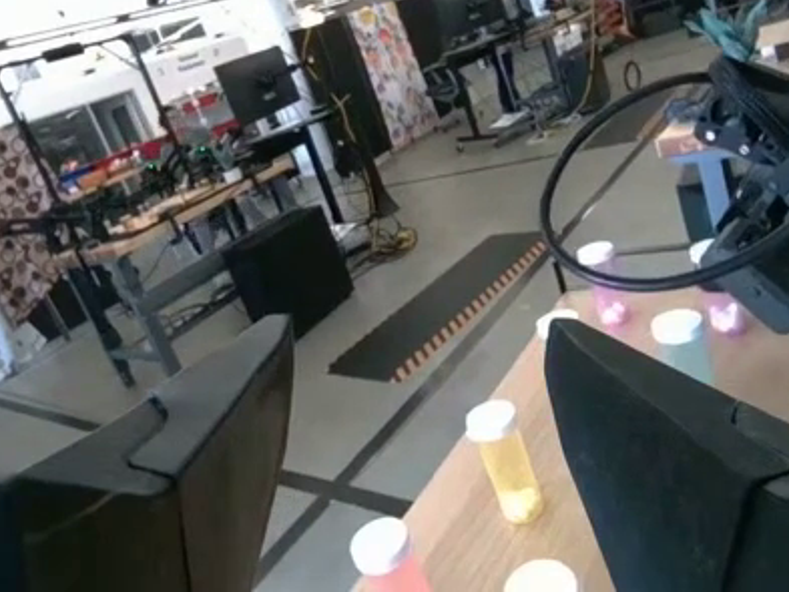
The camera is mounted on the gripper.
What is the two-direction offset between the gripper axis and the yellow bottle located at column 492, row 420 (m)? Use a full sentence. The in-plane displacement from the gripper axis to the yellow bottle located at column 492, row 420 amounts to 0.052 metres to the right and 0.152 metres down.
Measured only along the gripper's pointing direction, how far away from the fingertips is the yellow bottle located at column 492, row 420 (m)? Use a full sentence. Along the tool axis, the yellow bottle located at column 492, row 420 sits beyond the tool tip by 0.191 metres.
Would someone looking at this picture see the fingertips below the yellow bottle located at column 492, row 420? No.
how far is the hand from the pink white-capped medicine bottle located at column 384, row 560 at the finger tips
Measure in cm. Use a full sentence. The pink white-capped medicine bottle located at column 384, row 560 lies roughly 20.7 centimetres from the fingertips.
